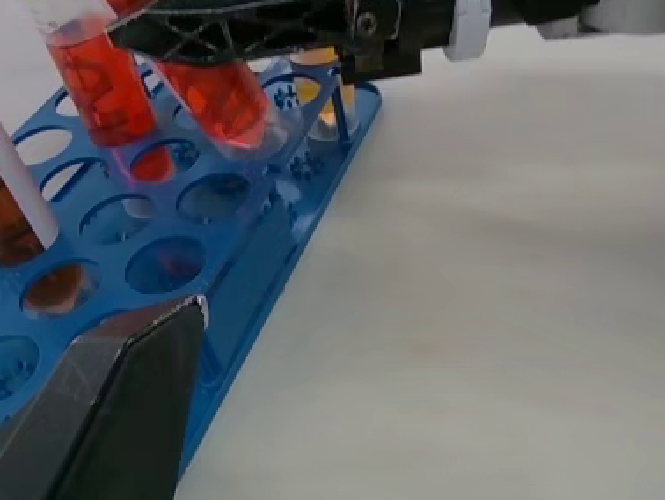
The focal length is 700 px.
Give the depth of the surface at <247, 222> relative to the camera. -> Roughly 25.1cm from the viewpoint.
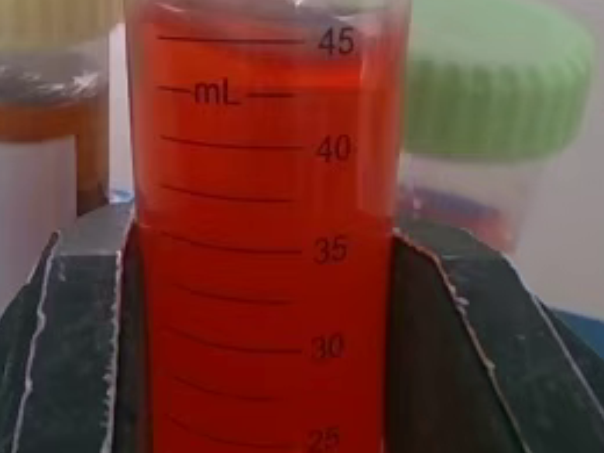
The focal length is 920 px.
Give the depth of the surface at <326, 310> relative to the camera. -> Roughly 8.5cm from the viewpoint.
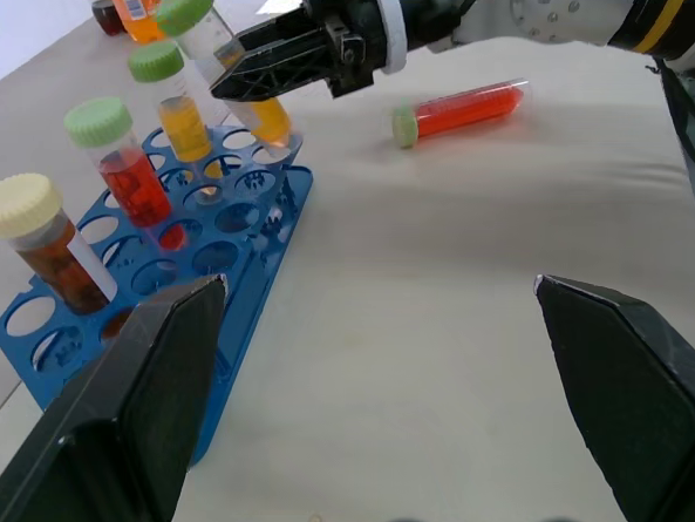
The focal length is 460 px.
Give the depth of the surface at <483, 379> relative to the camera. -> Roughly 24.5cm from the viewpoint.
